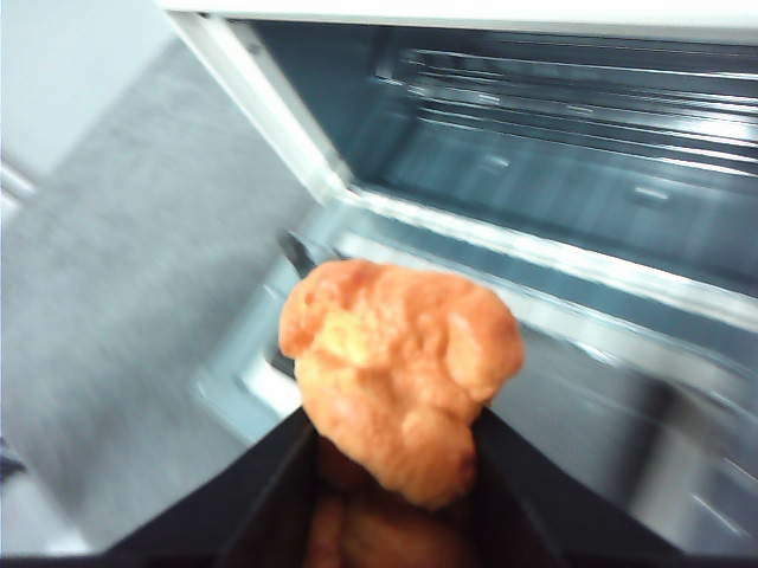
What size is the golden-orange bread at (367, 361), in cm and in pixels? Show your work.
Physical span ≈ 4.2 cm
Opposite edges: (280, 325), (479, 407)
Span in pixels = √((479 − 280)² + (407 − 325)²) = 215 px
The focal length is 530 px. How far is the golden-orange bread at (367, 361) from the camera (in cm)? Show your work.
Depth = focal length × physical span / span in pixels = 530 × 4.2 / 215 = 10.4 cm
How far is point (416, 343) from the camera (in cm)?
9.9
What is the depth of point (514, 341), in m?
0.10
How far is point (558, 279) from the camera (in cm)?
31.5
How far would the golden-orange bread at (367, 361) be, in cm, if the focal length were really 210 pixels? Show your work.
Depth = focal length × physical span / span in pixels = 210 × 4.2 / 215 = 4.1 cm
